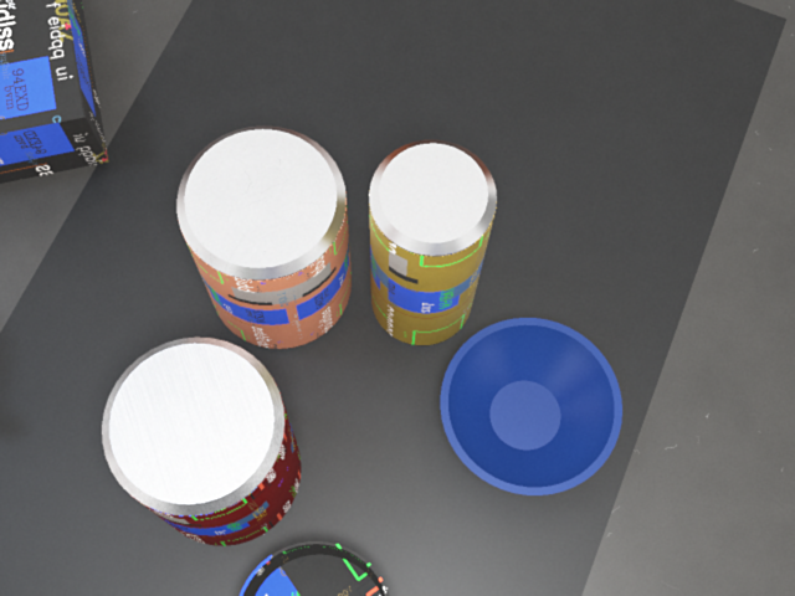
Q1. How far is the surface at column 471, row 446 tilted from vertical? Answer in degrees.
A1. 43°

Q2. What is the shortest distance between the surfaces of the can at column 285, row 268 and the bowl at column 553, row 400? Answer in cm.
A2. 6.3 cm

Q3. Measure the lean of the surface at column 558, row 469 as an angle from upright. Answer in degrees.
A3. 44°

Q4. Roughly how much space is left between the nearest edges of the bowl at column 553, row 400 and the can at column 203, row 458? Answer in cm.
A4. 7.1 cm

